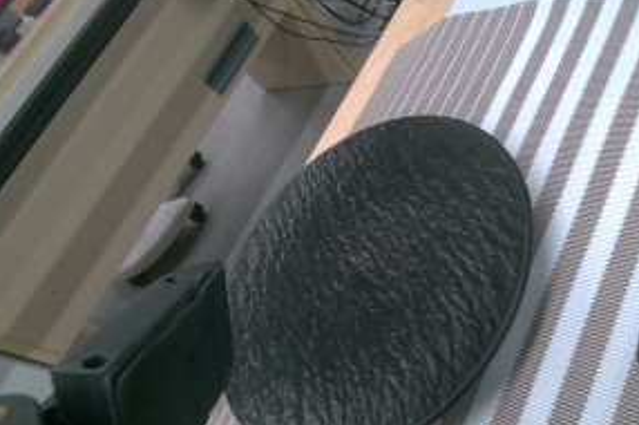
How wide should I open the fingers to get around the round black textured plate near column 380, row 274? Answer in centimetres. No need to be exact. 20 centimetres
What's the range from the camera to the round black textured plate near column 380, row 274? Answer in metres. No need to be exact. 0.27 metres
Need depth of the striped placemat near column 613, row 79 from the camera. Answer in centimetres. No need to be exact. 26 centimetres
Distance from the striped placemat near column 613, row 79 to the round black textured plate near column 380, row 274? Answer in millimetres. 164 millimetres
